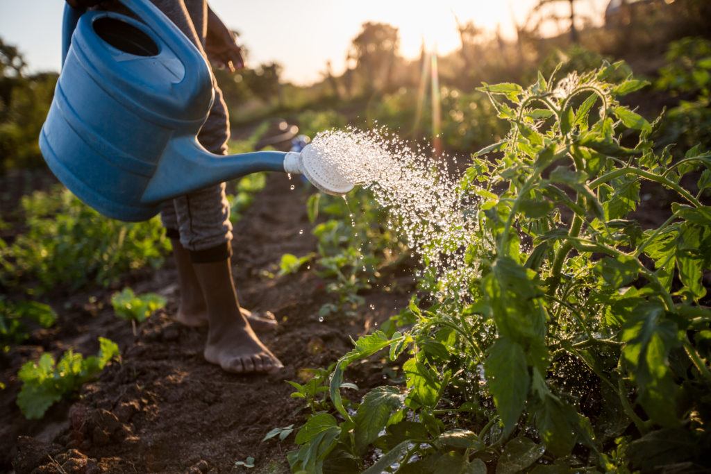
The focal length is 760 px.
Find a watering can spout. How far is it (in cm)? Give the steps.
Location: (207, 168)
Edge pixels: (151, 179), (297, 156)
Size in the image = sqrt((297 - 151)^2 + (179 - 156)^2) = 148 px
Physical size: about 29.0 cm
Depth = focal length * physical size / size in the image = 760 * 29.0 / 148 = 148.9 cm
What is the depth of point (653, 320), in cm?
103.2
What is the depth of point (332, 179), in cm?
131.3
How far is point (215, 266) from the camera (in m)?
1.80
